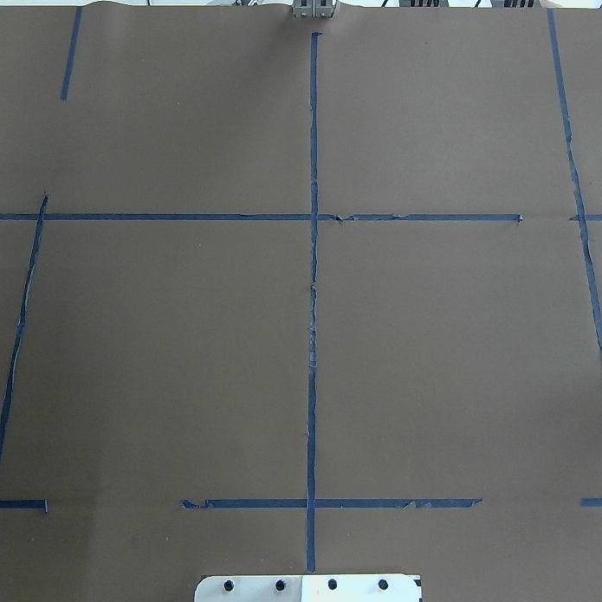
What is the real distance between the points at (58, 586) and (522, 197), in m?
0.815
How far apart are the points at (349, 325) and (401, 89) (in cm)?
41.1
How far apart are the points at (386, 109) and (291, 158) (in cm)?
17.8
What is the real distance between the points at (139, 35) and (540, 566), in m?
1.003
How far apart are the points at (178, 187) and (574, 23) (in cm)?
72.4
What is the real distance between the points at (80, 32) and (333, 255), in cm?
59.2
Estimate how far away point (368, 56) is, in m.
1.007
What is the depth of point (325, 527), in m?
0.749
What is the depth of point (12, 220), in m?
0.895
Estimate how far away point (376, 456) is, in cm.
77.9
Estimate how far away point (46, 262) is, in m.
0.865
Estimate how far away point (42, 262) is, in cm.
86.4
